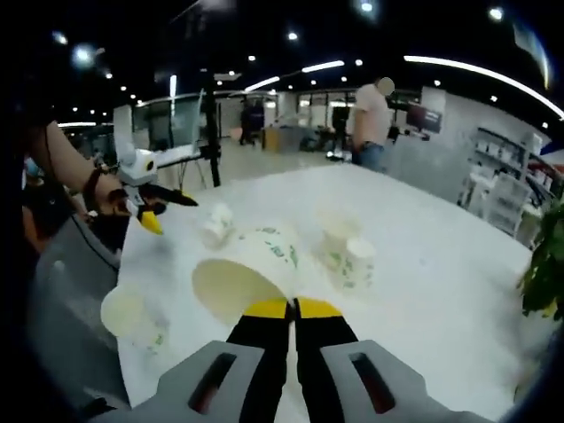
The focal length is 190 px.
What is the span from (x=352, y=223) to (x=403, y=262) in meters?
0.159

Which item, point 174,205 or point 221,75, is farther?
point 221,75

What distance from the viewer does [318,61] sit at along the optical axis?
351.7cm

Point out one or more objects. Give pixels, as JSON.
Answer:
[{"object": "edge cup", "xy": [130, 314]}]

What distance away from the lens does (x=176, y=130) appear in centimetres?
538.0

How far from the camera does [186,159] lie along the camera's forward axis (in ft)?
1.981

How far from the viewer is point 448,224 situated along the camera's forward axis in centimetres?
46.6

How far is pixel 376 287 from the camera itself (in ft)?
0.941

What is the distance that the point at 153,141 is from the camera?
5110mm

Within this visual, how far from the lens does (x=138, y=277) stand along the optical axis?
29.2cm

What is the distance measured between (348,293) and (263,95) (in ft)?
21.899

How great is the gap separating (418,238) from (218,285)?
0.507 meters

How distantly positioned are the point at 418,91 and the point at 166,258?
19.342ft

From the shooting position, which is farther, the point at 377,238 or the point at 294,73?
the point at 294,73

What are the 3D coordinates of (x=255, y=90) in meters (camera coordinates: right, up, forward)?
(-0.936, 4.130, 5.446)

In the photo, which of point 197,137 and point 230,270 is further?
point 197,137

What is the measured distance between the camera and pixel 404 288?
0.900 feet

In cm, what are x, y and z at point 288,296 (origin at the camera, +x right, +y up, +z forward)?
(0.4, -5.1, 10.4)
